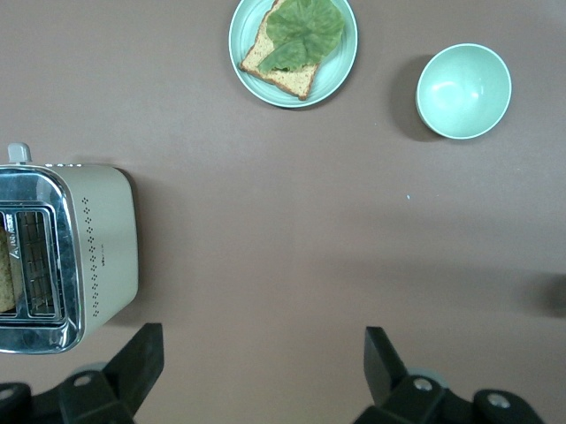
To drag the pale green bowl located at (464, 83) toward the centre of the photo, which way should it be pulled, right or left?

left

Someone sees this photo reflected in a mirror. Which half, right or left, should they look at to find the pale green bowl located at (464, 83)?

left

